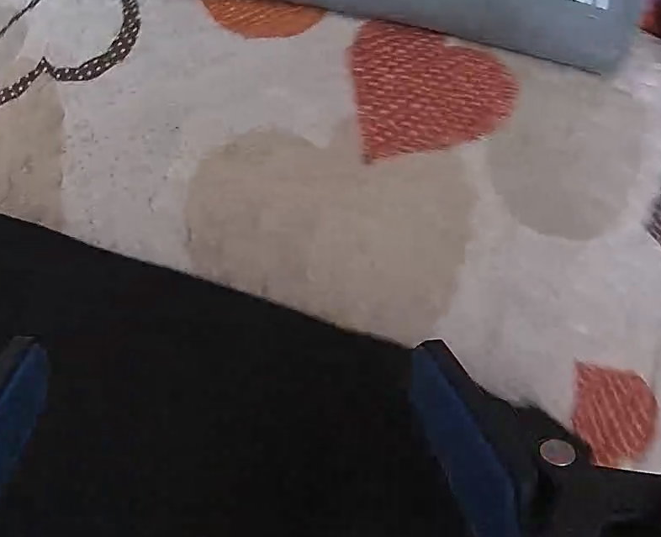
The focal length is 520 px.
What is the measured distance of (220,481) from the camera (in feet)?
0.473

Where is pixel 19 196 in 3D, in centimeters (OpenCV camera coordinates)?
(-13.4, -2.9, 19.4)

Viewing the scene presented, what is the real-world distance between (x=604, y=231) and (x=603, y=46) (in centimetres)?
10.4

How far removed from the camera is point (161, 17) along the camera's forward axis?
244mm

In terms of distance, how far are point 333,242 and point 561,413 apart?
113 mm

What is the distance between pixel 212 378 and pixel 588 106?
222 mm

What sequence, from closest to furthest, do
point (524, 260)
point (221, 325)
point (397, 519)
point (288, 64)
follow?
point (397, 519) → point (221, 325) → point (524, 260) → point (288, 64)

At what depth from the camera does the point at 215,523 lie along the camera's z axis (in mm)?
138

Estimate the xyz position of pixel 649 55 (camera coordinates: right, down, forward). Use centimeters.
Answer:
(21.2, -12.2, 26.5)

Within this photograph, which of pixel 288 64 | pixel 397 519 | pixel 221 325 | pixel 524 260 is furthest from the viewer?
pixel 288 64

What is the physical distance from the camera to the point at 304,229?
7.85 inches

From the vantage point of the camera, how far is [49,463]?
0.453 ft

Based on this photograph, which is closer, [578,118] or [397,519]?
[397,519]

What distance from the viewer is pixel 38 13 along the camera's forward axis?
247mm

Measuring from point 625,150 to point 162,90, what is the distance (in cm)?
23.2

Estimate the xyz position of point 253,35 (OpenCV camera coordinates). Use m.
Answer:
(-0.036, -0.117, 0.240)

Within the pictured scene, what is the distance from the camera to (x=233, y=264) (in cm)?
19.1

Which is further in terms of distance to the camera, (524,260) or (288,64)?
(288,64)

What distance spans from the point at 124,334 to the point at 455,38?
21.5 cm

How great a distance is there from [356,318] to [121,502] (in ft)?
0.335

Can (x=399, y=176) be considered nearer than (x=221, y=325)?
No

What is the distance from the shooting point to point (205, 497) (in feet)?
0.463

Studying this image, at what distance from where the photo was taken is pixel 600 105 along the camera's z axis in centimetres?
23.8
